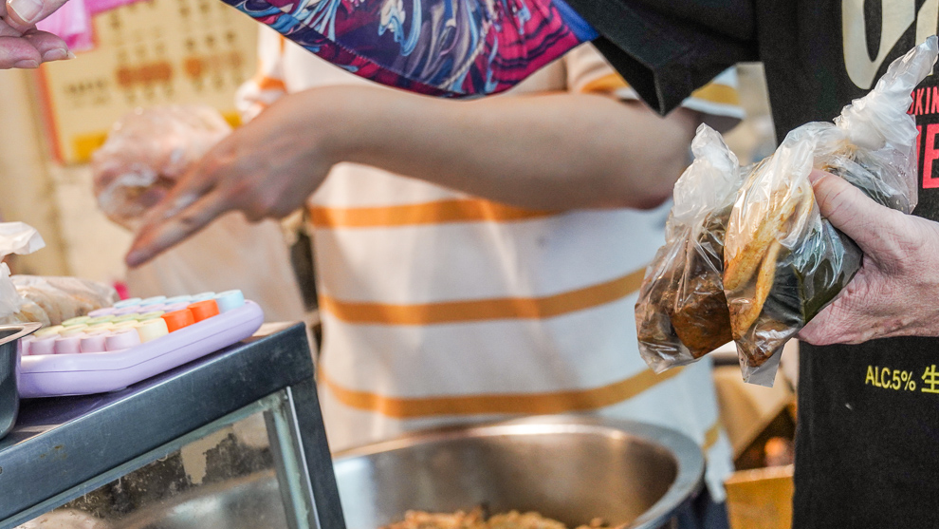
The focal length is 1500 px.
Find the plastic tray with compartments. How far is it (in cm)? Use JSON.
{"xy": [131, 343], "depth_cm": 113.6}
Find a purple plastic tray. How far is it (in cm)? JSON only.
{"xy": [135, 357], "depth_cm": 112.4}
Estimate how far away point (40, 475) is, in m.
1.040
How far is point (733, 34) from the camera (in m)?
1.636
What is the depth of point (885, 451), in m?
1.505
